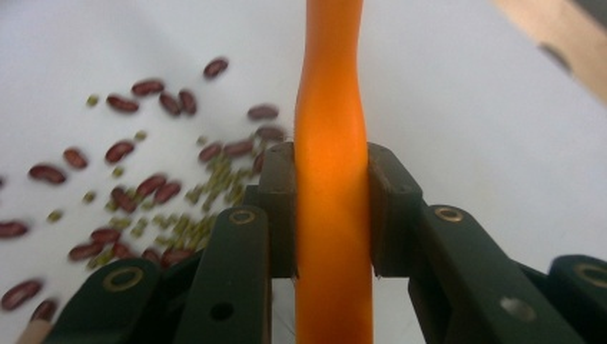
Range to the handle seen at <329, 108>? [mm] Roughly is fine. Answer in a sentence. The handle seen at <329, 108> sits about 76 millimeters away.
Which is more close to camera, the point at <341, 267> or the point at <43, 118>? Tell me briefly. Should be the point at <341, 267>.
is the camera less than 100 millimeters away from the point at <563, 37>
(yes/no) no
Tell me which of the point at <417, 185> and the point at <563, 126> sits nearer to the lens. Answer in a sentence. The nearer one is the point at <417, 185>.
